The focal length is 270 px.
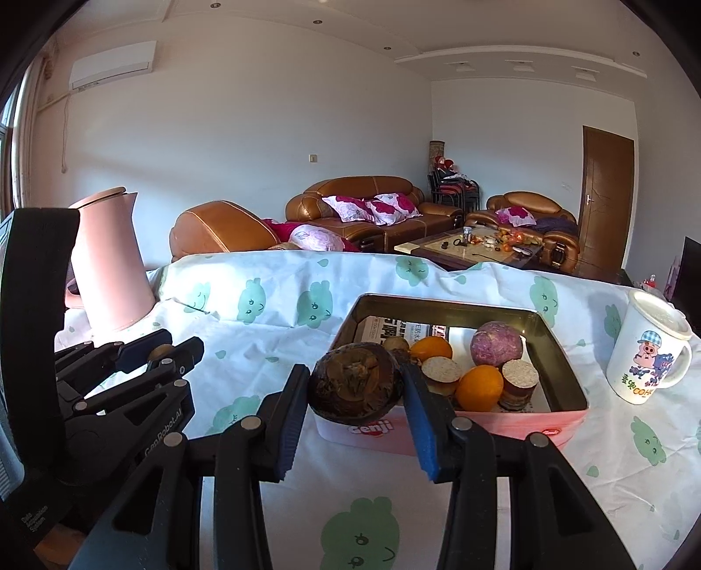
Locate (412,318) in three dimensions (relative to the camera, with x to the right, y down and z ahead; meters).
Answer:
(0.064, 0.018, 0.290)

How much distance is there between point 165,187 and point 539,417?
99.11 inches

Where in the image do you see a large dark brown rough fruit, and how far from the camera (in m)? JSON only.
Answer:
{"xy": [355, 387], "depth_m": 0.105}

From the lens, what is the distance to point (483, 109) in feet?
10.247

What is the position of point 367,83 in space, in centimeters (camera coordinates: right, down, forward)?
(18.4, -288.9, 269.4)

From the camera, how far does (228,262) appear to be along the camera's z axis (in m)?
0.366

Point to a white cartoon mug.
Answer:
[648, 350]

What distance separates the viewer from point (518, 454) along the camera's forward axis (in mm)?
60

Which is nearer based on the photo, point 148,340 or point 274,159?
point 148,340

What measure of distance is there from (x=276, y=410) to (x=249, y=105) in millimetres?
2806

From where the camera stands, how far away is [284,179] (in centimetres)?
248.9

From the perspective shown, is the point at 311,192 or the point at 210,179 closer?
the point at 210,179

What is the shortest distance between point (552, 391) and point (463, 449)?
19.6cm

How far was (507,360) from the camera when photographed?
7.89 inches

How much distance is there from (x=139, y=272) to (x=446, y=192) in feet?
13.320

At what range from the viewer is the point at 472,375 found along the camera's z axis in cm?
18.7

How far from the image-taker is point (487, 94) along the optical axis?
2.948 metres

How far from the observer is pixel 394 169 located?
11.584 feet

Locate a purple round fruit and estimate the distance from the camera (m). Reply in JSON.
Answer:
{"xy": [496, 349], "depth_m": 0.205}

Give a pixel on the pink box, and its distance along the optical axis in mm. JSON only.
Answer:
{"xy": [565, 428], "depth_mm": 124}

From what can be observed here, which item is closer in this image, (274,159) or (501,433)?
(501,433)
